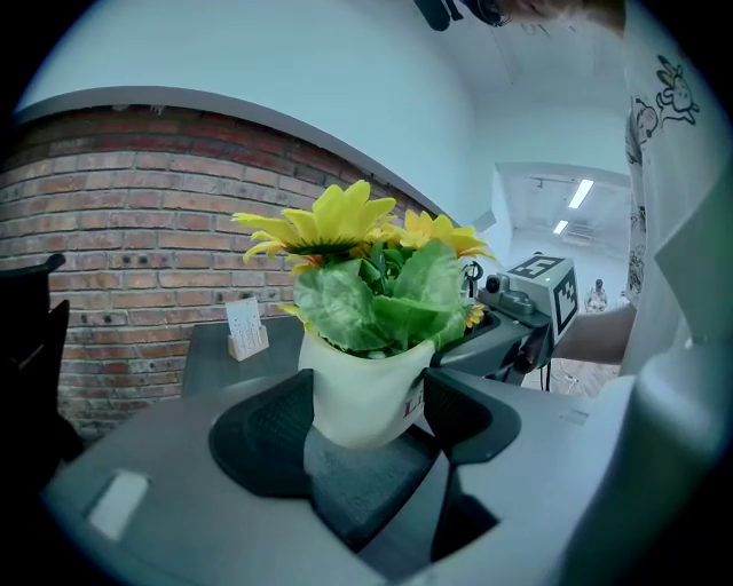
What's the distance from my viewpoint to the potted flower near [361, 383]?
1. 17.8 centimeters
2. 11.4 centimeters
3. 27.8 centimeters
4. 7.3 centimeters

4. 7.3 centimeters

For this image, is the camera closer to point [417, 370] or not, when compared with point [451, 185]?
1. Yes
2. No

1. Yes

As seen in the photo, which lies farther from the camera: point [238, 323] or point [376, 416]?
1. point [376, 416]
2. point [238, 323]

2. point [238, 323]

